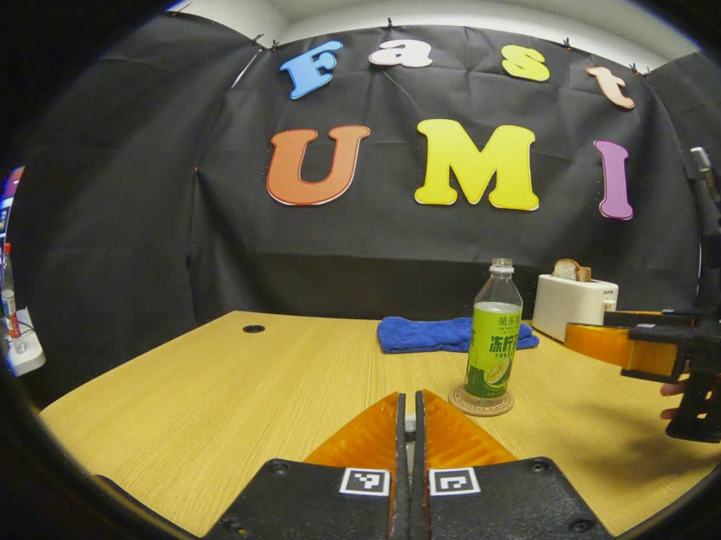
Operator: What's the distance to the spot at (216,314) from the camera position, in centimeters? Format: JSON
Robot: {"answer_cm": 83.4}
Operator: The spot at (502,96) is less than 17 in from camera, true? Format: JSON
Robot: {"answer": false}
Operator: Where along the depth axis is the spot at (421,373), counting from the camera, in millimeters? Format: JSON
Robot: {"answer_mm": 403}
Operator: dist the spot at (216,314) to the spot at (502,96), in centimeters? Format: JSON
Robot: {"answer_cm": 122.7}
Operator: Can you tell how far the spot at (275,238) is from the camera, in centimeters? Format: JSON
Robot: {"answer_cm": 77.0}
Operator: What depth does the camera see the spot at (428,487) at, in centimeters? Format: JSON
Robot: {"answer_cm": 5.5}
